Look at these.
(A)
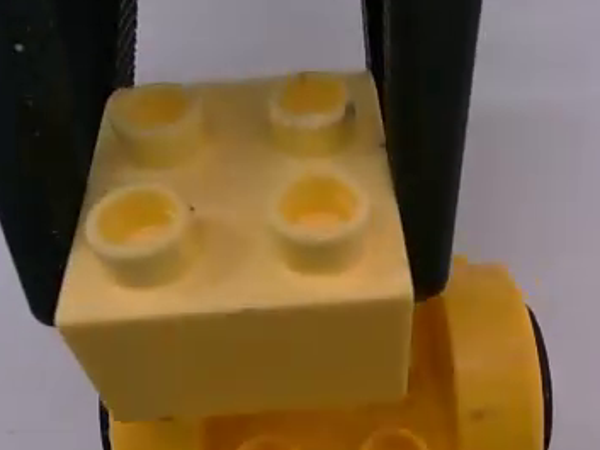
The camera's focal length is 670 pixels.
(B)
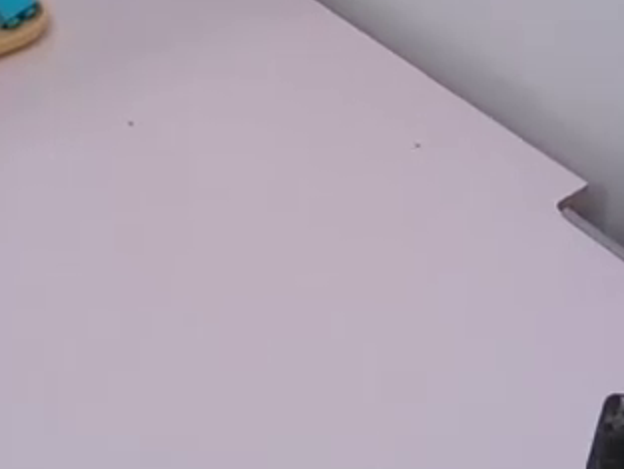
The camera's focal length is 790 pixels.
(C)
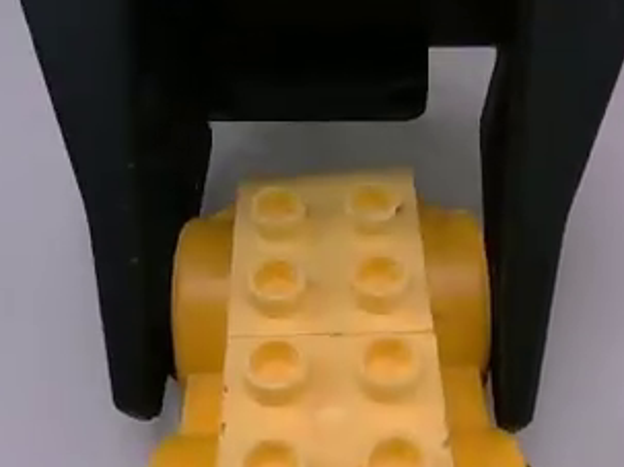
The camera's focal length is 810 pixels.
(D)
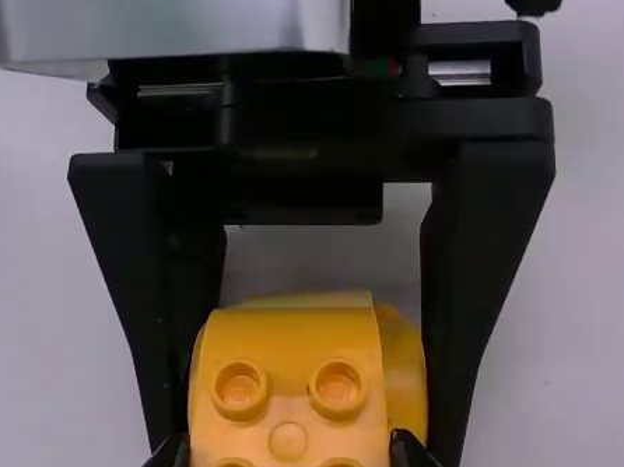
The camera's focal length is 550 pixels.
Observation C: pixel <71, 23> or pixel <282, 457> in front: pixel <282, 457>
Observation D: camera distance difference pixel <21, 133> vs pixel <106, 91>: 11.2 cm
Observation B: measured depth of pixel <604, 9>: 42.1 cm
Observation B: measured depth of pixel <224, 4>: 57.4 cm
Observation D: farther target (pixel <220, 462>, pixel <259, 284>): pixel <259, 284>
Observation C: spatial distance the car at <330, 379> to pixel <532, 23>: 6.1 cm
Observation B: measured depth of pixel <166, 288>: 38.9 cm
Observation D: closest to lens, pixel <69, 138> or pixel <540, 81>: pixel <540, 81>
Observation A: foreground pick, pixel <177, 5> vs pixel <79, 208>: pixel <79, 208>
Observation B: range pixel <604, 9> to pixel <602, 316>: 16.0 cm
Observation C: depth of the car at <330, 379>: 11.6 cm
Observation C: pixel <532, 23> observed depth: 12.2 cm
